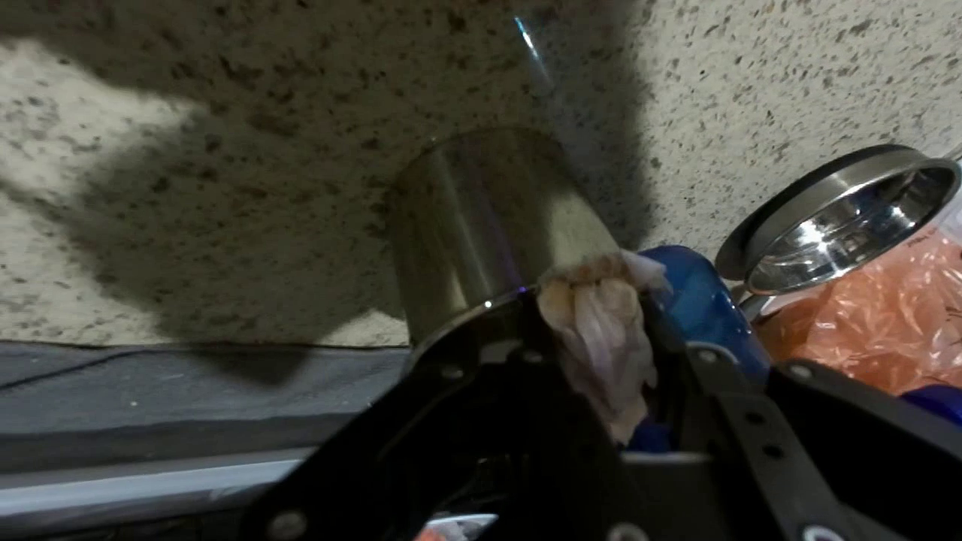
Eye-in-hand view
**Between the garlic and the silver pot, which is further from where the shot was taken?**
silver pot

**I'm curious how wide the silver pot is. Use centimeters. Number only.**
7.6

